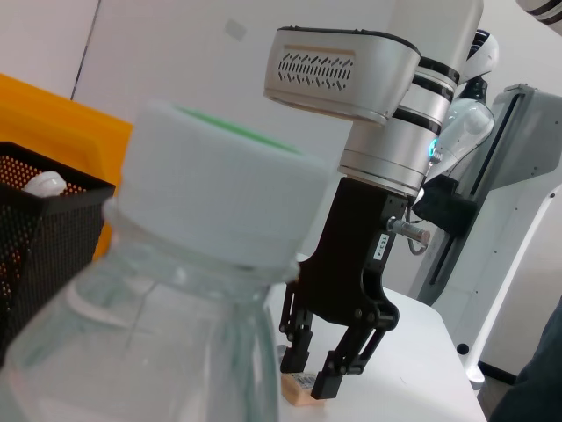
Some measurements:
Going straight from the eraser at pixel x=299, y=394 to the spot at pixel x=537, y=110 covers 72.4 in.
In the comparison between the eraser at pixel x=299, y=394 and the spot at pixel x=46, y=207, the closer to the camera is the spot at pixel x=46, y=207.
The spot at pixel x=537, y=110 sits 74.3 in from the camera.
Looking through the camera, the spot at pixel x=471, y=154 is about 78.3 in away.
The spot at pixel x=512, y=68 is farther from the camera than the spot at pixel x=522, y=197 by 24.2 in.
In camera coordinates, the spot at pixel x=31, y=117 has a depth of 14.3 in.
The photo places the spot at pixel x=340, y=201 at a depth of 13.6 in.
